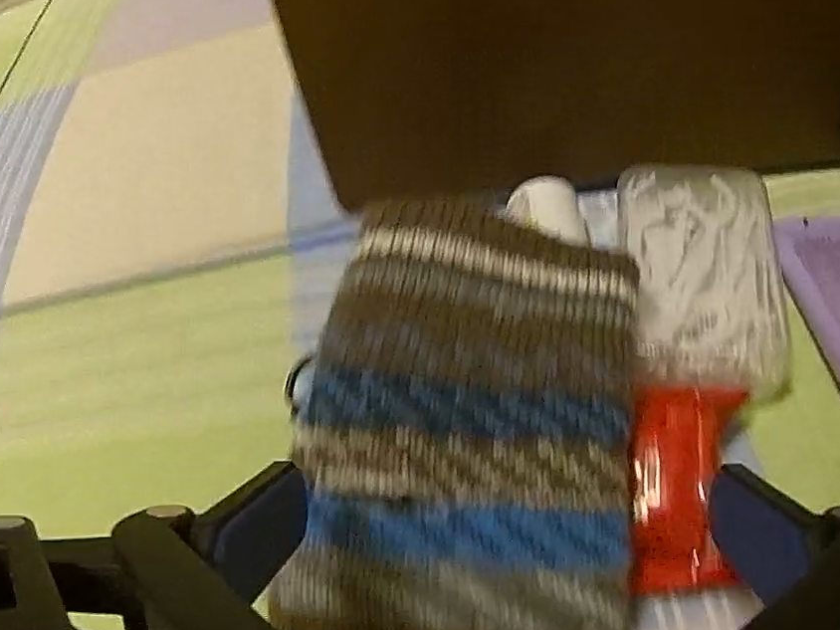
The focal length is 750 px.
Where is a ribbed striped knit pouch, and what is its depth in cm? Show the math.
Pixel: (465, 418)
Opposite edges: (294, 434), (630, 438)
Size in the image = √((630 − 294)² + (438 − 434)²) = 336 px
Physical size ≈ 8.8 cm
Depth = focal length × physical size ÷ size in the image = 750 × 8.8 ÷ 336 = 19.6 cm
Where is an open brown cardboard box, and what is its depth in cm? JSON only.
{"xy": [688, 51], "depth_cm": 24.7}
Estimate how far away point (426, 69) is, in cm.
24.4
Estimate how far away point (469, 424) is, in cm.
18.6
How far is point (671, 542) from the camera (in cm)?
19.0
